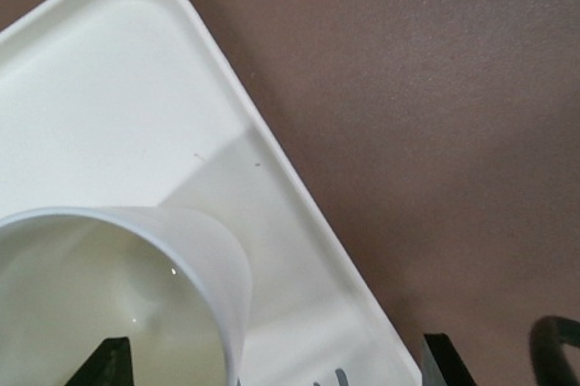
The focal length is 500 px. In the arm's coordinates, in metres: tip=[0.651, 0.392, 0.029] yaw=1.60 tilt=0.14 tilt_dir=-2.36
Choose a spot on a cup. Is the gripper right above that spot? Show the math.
Cup: pixel (49, 282)
Where the gripper would land: (287, 315)
Offset right in the picture ≈ -0.070 m
Offset up in the picture ≈ 0.024 m
Picture right, in the arm's axes = (cos(yaw), sin(yaw)) = (cos(1.60), sin(1.60)) = (-0.029, 1.000)
Picture up, in the arm's axes = (-sin(yaw), cos(yaw)) = (-1.000, -0.029)
Move = offset right * picture right + offset up * picture up = -0.070 * (-0.029, 1.000) + 0.024 * (-1.000, -0.029) = (-0.022, -0.071) m
New position = tip + move = (0.651, 0.392) + (-0.022, -0.071) = (0.629, 0.321) m
Distance to move = sqrt((-0.022)^2 + (-0.071)^2) = 0.074 m
Lined up (within 0.02 m)? 0.074 >= 0.02, so no
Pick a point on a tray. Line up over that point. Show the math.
Tray: pixel (106, 98)
Where the gripper would land: (287, 315)
Offset right in the picture ≈ -0.070 m
Offset up in the picture ≈ 0.086 m
Picture right, in the arm's axes = (cos(yaw), sin(yaw)) = (cos(1.60), sin(1.60)) = (-0.029, 1.000)
Picture up, in the arm's axes = (-sin(yaw), cos(yaw)) = (-1.000, -0.029)
Move = offset right * picture right + offset up * picture up = -0.070 * (-0.029, 1.000) + 0.086 * (-1.000, -0.029) = (-0.084, -0.072) m
New position = tip + move = (0.651, 0.392) + (-0.084, -0.072) = (0.567, 0.320) m
Distance to move = sqrt((-0.084)^2 + (-0.072)^2) = 0.111 m
Lined up to begin with (within 0.02 m)? 0.111 >= 0.02, so no
